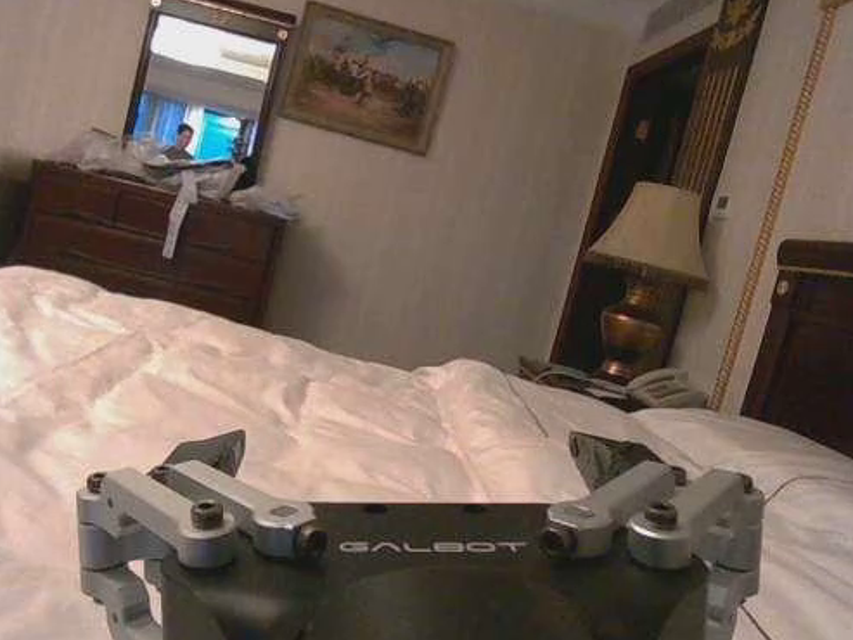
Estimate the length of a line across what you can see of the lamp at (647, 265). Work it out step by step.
True size ≈ 58.1 cm
Edge pixels: (602, 329), (698, 195)
Size in pixels = √((698 - 602)² + (329 - 195)²) = 165 px
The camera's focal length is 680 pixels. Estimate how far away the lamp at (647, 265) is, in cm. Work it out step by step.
Depth = focal length × true size / size in pixels = 680 × 58.1 / 165 = 239.4 cm
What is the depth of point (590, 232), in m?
3.694
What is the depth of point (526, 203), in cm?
377.1
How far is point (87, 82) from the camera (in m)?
3.523
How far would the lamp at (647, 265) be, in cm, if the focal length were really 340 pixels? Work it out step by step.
Depth = focal length × true size / size in pixels = 340 × 58.1 / 165 = 119.7 cm
